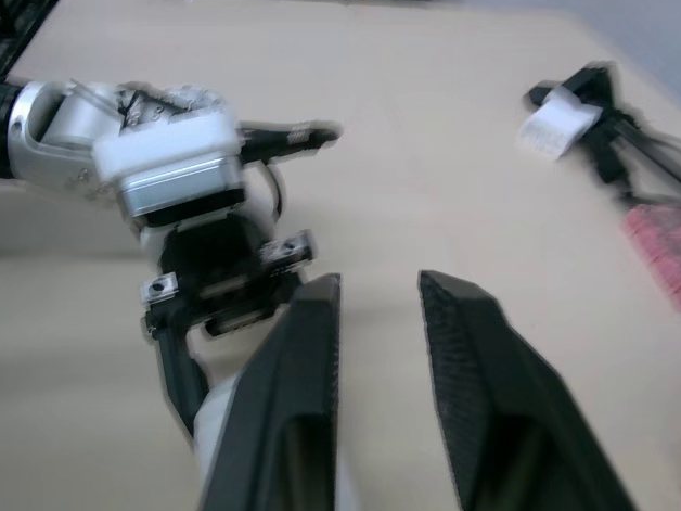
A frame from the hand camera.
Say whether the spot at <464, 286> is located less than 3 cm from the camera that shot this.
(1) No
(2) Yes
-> 1
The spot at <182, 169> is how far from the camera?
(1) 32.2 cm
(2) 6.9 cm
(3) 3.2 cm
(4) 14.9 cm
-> 4
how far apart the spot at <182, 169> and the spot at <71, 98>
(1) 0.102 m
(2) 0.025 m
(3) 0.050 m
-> 1
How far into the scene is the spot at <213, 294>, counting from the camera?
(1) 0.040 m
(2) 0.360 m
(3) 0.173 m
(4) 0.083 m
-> 3
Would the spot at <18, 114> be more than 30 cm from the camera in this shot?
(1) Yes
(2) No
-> 2
